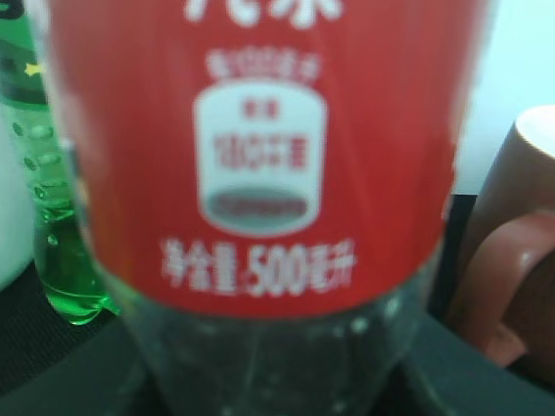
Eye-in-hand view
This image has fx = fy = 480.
<question>What distance separates pixel (x=500, y=110) from the camera (cm)?</question>
<answer>35</answer>
<question>How far is pixel (x=531, y=58) from where the picture was taken (cm)?</question>
<answer>33</answer>
<question>How far off is pixel (x=500, y=110) from pixel (x=529, y=88) (cm)?</question>
<answer>2</answer>
<question>Find the depth of pixel (x=529, y=88). In cm, please.</question>
<answer>34</answer>
<question>Find the distance between pixel (x=501, y=77) and the camera. In cm, please.</question>
<answer>34</answer>
<question>Pixel (x=501, y=77) and pixel (x=531, y=58): distance (cm)?</question>
<answer>2</answer>
